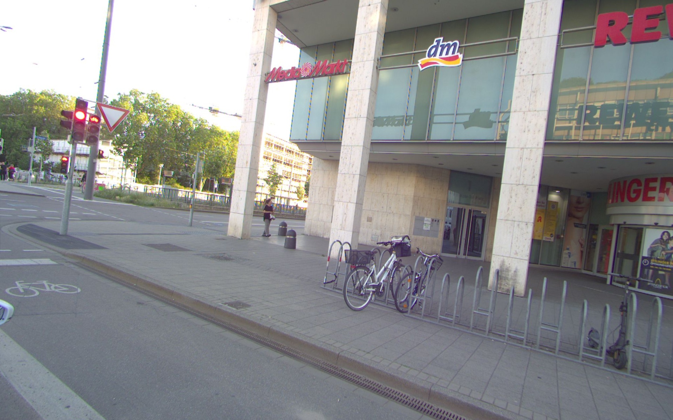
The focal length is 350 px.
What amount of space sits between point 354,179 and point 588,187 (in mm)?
12842

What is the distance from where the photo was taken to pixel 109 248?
27.9ft

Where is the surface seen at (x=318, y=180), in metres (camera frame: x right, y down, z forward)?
(-1.11, -2.08, 19.34)

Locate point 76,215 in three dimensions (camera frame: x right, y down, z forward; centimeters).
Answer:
(-1126, -19, 1493)

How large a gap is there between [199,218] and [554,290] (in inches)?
791

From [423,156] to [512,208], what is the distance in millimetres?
6122

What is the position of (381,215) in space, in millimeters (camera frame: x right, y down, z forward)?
(2216, -199, 17471)

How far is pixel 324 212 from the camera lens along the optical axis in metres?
19.0

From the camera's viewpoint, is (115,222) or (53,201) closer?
(115,222)

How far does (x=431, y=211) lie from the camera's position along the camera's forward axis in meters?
16.9

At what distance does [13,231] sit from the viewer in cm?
918

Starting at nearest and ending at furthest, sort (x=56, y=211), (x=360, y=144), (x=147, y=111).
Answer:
(x=360, y=144), (x=56, y=211), (x=147, y=111)

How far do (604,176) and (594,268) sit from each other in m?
6.30

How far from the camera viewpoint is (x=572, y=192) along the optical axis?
18.1 m

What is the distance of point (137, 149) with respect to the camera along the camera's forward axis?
98.0ft

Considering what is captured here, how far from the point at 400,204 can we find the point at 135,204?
20.2m

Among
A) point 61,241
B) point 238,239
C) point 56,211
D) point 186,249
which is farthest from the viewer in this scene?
point 56,211

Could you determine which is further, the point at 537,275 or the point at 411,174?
the point at 411,174

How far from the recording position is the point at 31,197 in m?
19.0

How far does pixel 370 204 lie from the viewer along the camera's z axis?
58.4 feet

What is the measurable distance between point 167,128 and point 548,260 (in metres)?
79.0

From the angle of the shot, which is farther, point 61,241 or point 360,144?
point 360,144

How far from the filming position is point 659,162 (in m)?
10.6
